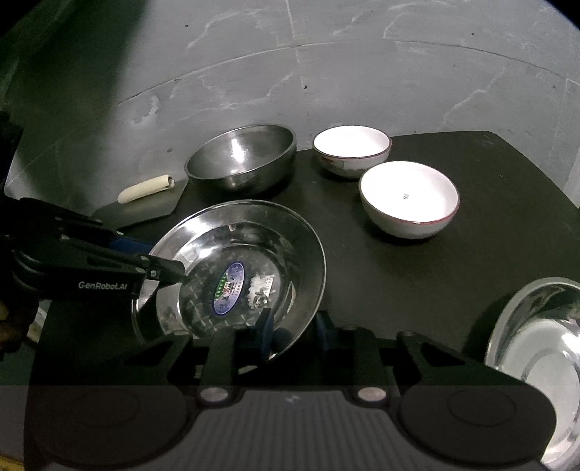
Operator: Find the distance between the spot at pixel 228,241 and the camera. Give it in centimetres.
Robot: 20.6
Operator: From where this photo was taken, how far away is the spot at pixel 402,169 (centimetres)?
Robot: 23.7
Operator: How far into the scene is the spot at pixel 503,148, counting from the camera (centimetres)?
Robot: 30.0
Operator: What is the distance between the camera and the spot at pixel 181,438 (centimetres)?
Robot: 3.9
